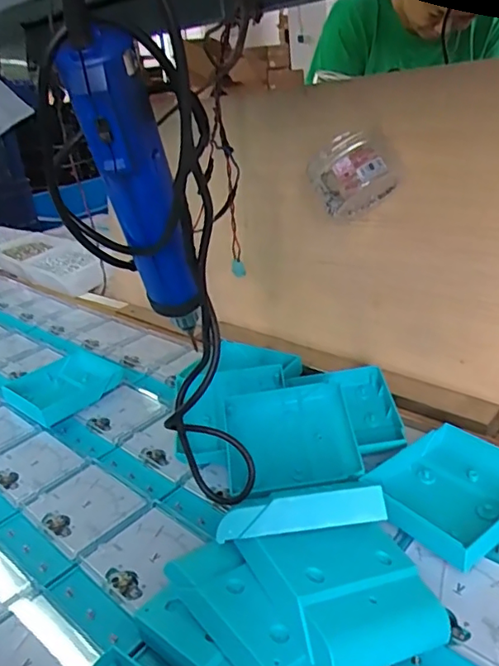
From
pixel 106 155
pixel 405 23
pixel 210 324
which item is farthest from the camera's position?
pixel 405 23

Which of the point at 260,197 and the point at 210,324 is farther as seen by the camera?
the point at 260,197

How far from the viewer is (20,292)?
3.603 feet

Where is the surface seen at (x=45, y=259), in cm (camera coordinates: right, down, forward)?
(-41.3, -14.8, 112.3)

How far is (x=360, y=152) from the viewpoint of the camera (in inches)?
20.01

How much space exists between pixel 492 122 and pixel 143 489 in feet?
1.504

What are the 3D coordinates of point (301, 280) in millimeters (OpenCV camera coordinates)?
(66, -65, 698)

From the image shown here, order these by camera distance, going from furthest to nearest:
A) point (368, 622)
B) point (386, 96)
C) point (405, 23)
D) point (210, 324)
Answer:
point (405, 23) > point (386, 96) > point (210, 324) > point (368, 622)

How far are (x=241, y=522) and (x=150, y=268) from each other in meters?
0.180

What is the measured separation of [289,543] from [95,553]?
18.5cm

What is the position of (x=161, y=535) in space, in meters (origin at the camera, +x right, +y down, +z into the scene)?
(-0.074, 0.171, 0.472)

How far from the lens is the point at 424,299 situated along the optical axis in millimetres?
589

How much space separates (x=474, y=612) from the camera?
380mm

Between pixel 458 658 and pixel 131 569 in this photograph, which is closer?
pixel 458 658

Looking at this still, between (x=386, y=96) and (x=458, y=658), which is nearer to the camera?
(x=458, y=658)

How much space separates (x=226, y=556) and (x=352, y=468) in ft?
0.468

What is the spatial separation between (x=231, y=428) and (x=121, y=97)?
12.74 inches

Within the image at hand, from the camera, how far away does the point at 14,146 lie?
4.779 ft

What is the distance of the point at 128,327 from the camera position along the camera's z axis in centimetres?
86.3

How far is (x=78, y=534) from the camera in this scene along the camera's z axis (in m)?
0.491

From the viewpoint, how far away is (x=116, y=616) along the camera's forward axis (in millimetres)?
414

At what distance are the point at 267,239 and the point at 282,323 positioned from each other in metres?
0.111

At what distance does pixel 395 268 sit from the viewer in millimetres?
601
